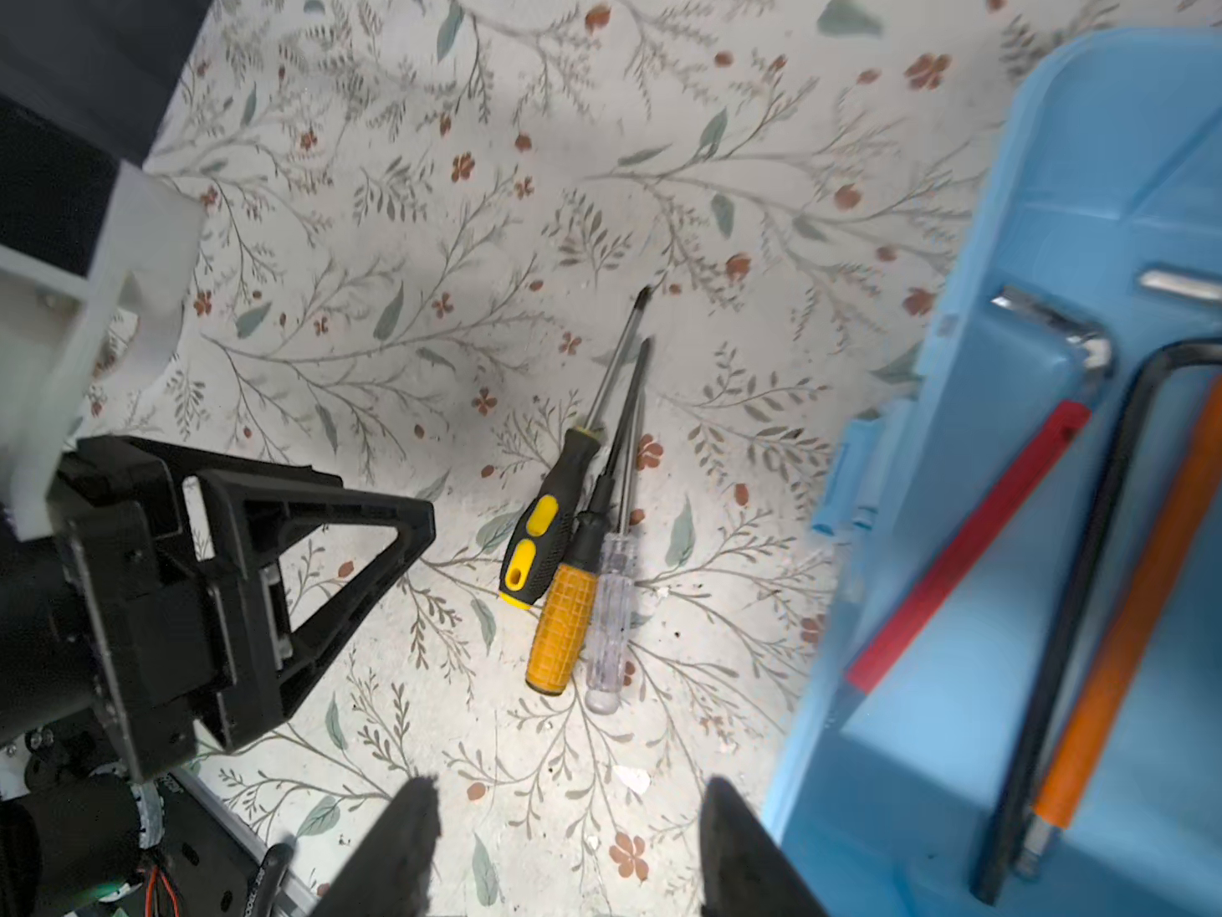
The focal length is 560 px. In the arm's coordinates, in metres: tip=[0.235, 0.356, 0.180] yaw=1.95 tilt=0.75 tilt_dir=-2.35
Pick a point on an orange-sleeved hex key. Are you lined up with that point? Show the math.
Orange-sleeved hex key: pixel (1152, 565)
Going straight down, the gripper lands at: (695, 690)
Offset right in the picture ≈ 0.159 m
Offset up in the picture ≈ 0.045 m
Picture right, in the arm's axes = (cos(yaw), sin(yaw)) = (cos(1.95), sin(1.95)) = (-0.370, 0.929)
Picture up, in the arm's axes = (-sin(yaw), cos(yaw)) = (-0.929, -0.370)
Move = offset right * picture right + offset up * picture up = 0.159 * (-0.370, 0.929) + 0.045 * (-0.929, -0.370) = (-0.101, 0.131) m
Goal = tip + move = (0.235, 0.356) + (-0.101, 0.131) = (0.134, 0.487) m
Distance to move = sqrt((-0.101)^2 + 0.131^2) = 0.165 m
Lined up (within 0.02 m)? 0.165 >= 0.02, so no
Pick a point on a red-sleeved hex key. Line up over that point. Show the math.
Red-sleeved hex key: pixel (968, 538)
Going straight down, the gripper lands at: (695, 690)
Offset right in the picture ≈ 0.107 m
Offset up in the picture ≈ 0.057 m
Picture right, in the arm's axes = (cos(yaw), sin(yaw)) = (cos(1.95), sin(1.95)) = (-0.370, 0.929)
Picture up, in the arm's axes = (-sin(yaw), cos(yaw)) = (-0.929, -0.370)
Move = offset right * picture right + offset up * picture up = 0.107 * (-0.370, 0.929) + 0.057 * (-0.929, -0.370) = (-0.093, 0.078) m
Goal = tip + move = (0.235, 0.356) + (-0.093, 0.078) = (0.142, 0.434) m
Distance to move = sqrt((-0.093)^2 + 0.078^2) = 0.121 m
Lined up to begin with (within 0.02 m)? 0.121 >= 0.02, so no
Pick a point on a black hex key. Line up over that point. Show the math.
Black hex key: pixel (1090, 568)
Going straight down, the gripper lands at: (695, 690)
Offset right in the picture ≈ 0.143 m
Offset up in the picture ≈ 0.044 m
Picture right, in the arm's axes = (cos(yaw), sin(yaw)) = (cos(1.95), sin(1.95)) = (-0.370, 0.929)
Picture up, in the arm's axes = (-sin(yaw), cos(yaw)) = (-0.929, -0.370)
Move = offset right * picture right + offset up * picture up = 0.143 * (-0.370, 0.929) + 0.044 * (-0.929, -0.370) = (-0.094, 0.117) m
Goal = tip + move = (0.235, 0.356) + (-0.094, 0.117) = (0.141, 0.473) m
Distance to move = sqrt((-0.094)^2 + 0.117^2) = 0.150 m
Lined up to begin with (within 0.02 m)? 0.150 >= 0.02, so no
